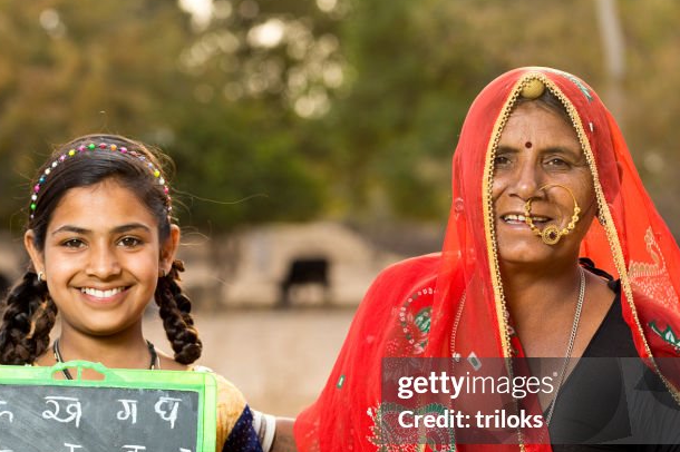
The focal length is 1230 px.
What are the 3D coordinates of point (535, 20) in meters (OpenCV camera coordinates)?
(3.75, -3.95, 24.14)

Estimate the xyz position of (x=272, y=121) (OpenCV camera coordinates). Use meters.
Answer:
(-1.89, -2.91, 34.49)

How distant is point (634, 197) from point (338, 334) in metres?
16.0

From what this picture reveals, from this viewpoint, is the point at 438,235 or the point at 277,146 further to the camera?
the point at 438,235

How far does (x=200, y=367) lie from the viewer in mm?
2994

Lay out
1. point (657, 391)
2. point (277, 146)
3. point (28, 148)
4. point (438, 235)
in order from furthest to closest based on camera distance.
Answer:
point (438, 235) > point (277, 146) > point (28, 148) > point (657, 391)

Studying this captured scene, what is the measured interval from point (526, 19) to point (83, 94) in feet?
29.8

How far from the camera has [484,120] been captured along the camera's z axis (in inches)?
113

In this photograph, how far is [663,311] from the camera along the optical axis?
2917 millimetres

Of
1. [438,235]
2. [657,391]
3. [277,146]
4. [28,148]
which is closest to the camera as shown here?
[657,391]

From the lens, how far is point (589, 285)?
2.97m

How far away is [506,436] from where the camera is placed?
9.09 feet

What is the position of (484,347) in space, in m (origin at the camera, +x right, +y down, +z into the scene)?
(0.33, 0.28, 2.87)

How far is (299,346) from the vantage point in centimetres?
1641

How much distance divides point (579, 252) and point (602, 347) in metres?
0.26

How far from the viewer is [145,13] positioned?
2831 centimetres

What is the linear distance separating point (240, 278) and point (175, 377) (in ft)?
132

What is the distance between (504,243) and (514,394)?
1.14 ft

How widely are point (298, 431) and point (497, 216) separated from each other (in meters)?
0.75

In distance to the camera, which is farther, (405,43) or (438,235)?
(438,235)

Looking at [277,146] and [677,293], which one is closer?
[677,293]

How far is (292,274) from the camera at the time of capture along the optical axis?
86.8 ft

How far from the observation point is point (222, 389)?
3061 mm
